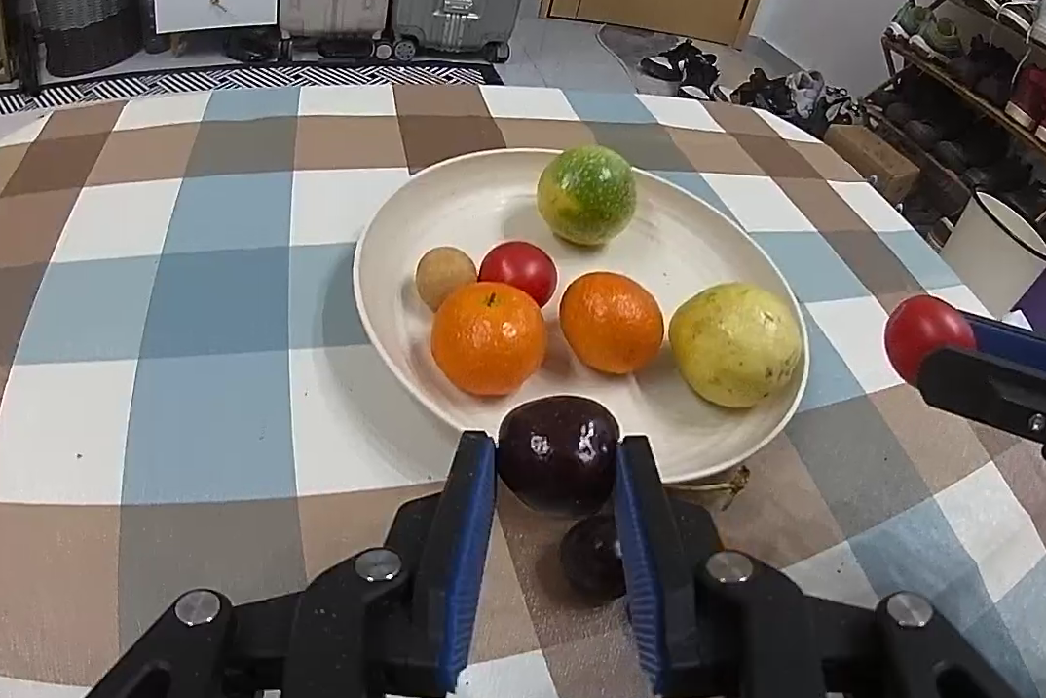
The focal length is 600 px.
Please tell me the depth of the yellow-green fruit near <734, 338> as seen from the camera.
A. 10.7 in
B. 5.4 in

A

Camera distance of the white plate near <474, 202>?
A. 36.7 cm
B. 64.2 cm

A

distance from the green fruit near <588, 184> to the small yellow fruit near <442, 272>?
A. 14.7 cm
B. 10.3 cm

B

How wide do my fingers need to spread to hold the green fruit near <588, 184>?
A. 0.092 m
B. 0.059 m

B

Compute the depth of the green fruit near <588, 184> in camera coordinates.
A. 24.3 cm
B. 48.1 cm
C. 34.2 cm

C

